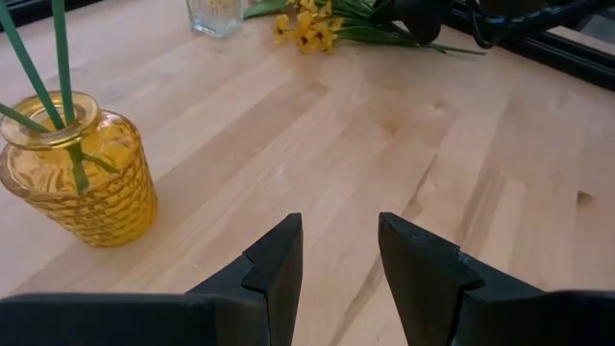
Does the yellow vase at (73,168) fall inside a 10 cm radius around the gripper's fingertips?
nope

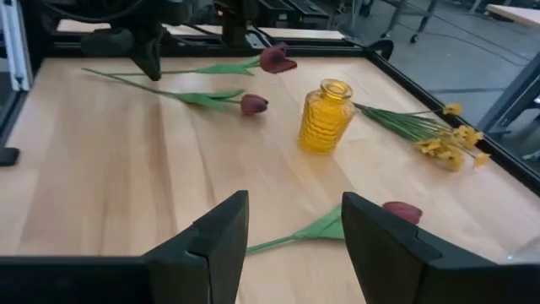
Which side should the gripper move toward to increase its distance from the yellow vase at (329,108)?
left

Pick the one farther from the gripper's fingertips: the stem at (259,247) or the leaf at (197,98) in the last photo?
the leaf

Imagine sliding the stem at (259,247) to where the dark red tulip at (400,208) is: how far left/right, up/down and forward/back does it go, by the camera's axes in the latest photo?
16.8 cm right, 3.4 cm up and 4.0 cm forward

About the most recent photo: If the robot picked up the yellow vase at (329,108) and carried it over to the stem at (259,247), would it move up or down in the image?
down

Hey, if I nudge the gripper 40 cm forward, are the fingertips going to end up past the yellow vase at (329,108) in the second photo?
yep

